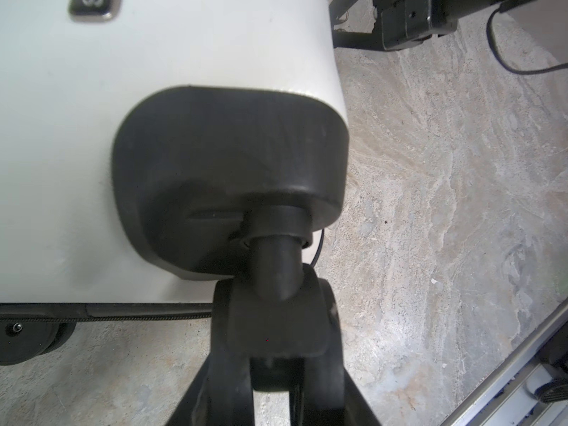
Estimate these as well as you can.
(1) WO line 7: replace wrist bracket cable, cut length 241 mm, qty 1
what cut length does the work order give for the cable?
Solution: 241 mm
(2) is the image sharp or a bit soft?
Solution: It's a bit soft, with fine detail looking slightly smeared.
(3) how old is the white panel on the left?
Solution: Can't tell from a photo.
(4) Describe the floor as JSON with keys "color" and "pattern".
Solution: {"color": "greyish beige", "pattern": "marbled, stone-like"}
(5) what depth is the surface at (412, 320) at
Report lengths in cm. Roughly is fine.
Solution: 27
